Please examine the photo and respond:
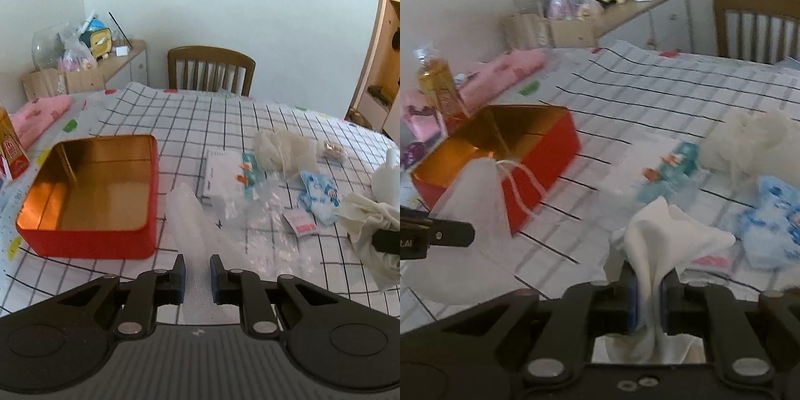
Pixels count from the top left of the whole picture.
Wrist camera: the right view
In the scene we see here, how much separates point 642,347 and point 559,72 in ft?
2.29

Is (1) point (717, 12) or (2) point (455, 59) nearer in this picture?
(2) point (455, 59)

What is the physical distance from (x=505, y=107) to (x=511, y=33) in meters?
0.56

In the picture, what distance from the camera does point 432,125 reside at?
0.66 meters

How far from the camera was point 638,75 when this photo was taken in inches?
24.42

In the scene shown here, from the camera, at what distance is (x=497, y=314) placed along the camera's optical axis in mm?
84

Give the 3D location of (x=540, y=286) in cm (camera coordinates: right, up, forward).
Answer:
(-6.0, -8.4, 33.2)

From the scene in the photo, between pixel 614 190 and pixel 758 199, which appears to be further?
pixel 614 190

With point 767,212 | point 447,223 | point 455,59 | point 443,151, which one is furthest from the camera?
point 455,59

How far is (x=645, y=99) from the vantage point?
1.813 feet

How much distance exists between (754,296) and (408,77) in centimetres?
91.9

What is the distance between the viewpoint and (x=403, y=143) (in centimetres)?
68.1

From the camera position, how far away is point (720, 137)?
1.251ft

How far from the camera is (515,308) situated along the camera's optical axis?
0.277ft

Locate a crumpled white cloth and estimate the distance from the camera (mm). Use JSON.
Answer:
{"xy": [661, 238], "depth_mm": 134}

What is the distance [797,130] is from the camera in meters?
0.34

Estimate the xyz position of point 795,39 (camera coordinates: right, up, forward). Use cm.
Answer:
(64.0, 54.6, 93.8)

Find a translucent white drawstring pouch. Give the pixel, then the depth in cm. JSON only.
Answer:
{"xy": [475, 215], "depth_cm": 26.7}

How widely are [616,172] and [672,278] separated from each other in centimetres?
28.8
